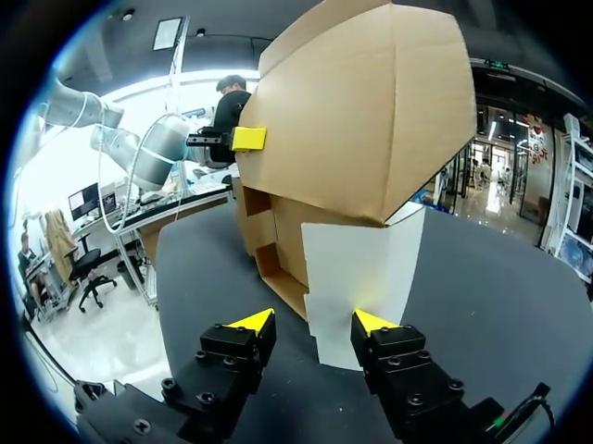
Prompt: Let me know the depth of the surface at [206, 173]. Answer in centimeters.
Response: approximately 253.1 cm

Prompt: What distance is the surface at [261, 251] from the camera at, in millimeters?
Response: approximately 268 mm

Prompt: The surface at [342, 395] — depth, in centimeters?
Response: approximately 11.9 cm

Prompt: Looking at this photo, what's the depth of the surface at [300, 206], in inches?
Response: approximately 8.0 in

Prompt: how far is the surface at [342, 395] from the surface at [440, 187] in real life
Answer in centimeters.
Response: approximately 282.9 cm

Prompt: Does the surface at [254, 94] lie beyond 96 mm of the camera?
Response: yep

